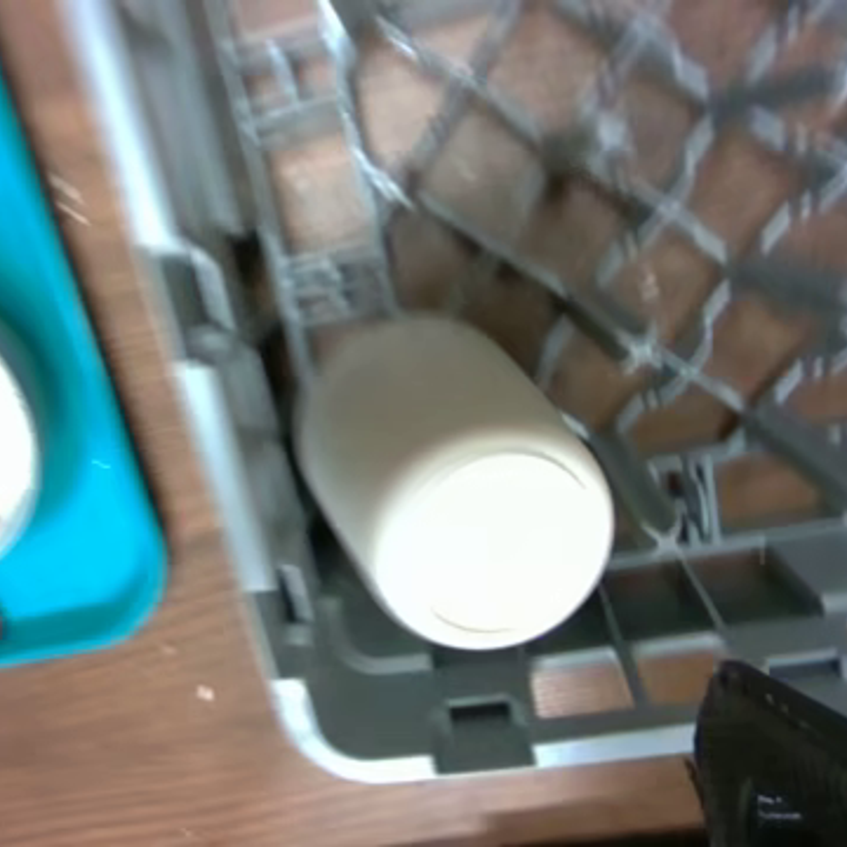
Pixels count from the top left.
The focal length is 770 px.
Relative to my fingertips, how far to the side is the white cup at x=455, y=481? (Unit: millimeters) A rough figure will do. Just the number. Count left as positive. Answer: -26
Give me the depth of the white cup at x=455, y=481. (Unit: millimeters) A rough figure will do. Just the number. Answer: 160
